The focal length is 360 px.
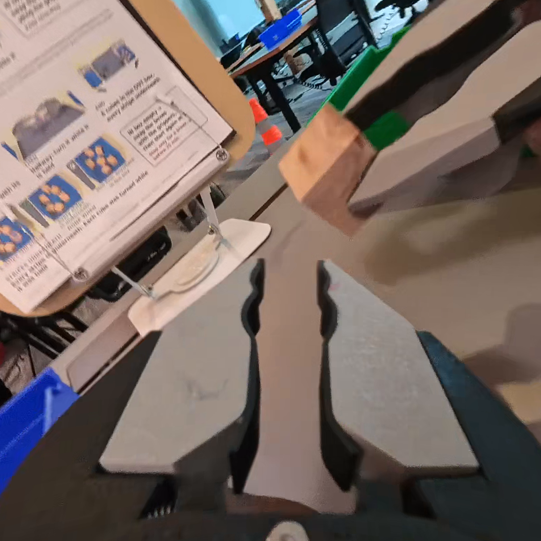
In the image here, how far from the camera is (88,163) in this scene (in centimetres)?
38.0

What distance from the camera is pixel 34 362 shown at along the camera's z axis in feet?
9.984

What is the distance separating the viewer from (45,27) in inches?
14.63

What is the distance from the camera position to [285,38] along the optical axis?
2594 millimetres

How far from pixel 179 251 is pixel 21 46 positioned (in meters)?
0.344

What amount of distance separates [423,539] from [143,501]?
0.142 ft

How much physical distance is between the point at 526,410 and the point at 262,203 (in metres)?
0.483

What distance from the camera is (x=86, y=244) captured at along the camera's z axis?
368 millimetres

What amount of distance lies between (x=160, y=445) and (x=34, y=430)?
11.98 inches

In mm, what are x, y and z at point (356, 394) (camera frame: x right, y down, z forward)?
(19, 27, 74)

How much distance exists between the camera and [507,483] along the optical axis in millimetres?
56

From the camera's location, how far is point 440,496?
5.5 centimetres

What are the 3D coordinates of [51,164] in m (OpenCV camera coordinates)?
(-0.209, -0.099, 0.371)

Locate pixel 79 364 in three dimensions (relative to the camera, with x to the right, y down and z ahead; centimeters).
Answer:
(-27.6, 14.1, 53.6)

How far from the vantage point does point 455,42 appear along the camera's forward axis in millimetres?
159

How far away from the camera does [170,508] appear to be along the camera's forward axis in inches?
2.45

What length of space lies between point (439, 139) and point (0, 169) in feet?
1.264
